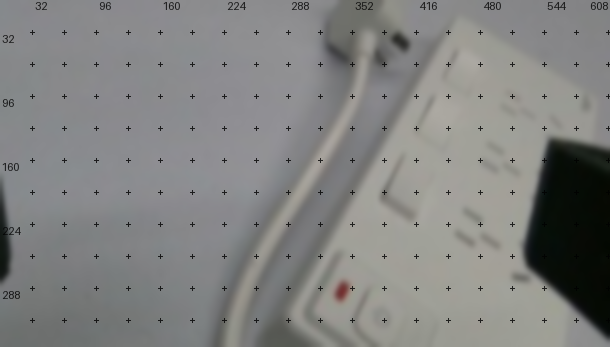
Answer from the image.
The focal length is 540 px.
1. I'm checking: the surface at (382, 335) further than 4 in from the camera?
Yes
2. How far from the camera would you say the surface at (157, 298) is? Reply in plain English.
I'd say 6.6 in.
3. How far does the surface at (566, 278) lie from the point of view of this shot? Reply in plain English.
About 3.6 in.
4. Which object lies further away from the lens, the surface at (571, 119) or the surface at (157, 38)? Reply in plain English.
The surface at (571, 119) is further away.
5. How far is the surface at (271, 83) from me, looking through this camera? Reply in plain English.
Roughly 9.6 in.
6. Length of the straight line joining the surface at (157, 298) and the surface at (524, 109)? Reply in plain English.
approx 7.5 in
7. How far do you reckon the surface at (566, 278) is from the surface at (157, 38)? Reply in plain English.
Around 7.6 in, point to point.
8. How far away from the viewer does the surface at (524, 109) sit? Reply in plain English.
Around 10.4 in.
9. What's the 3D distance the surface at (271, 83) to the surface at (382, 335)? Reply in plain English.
Close to 5.0 in.
